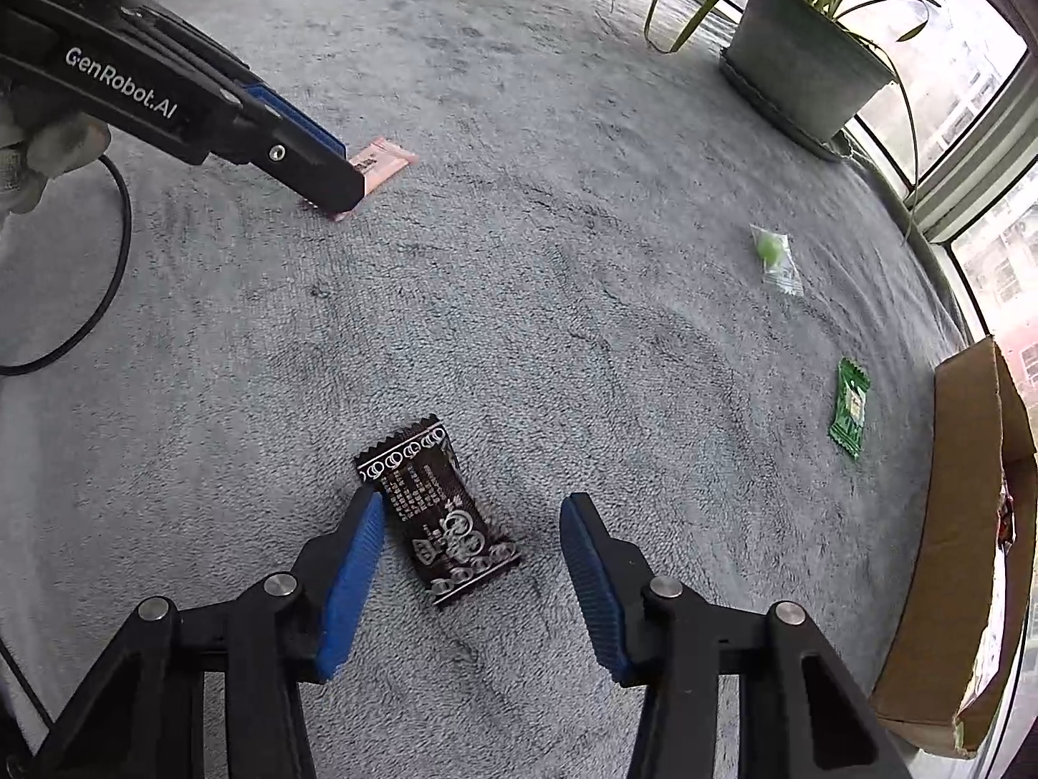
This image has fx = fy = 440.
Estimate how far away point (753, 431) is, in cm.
14.5
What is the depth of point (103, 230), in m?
0.143
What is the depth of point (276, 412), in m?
0.128
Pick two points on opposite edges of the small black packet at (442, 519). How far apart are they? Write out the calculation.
Real size ≈ 4.9 cm
Opposite edges: (393, 435), (479, 583)
Size in the image = √((479 - 393)² + (583 - 435)²) = 171 px
